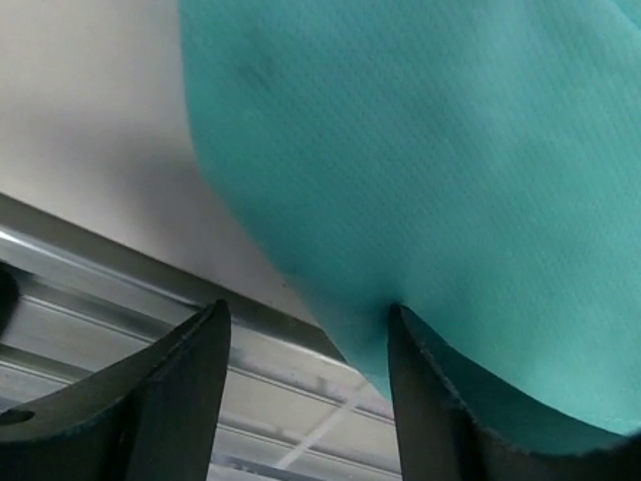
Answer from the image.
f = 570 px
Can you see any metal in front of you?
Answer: Yes, metal rails
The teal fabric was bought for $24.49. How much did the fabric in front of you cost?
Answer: $24.49
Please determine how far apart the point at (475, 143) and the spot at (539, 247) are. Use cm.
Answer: About 3.7 centimetres
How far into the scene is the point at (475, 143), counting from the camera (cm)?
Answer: About 12.3 centimetres
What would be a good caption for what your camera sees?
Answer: Two dark gripper fingers reach toward a teal cloth hanging over the edge of a pale surface.
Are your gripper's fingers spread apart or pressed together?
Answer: Spread apart
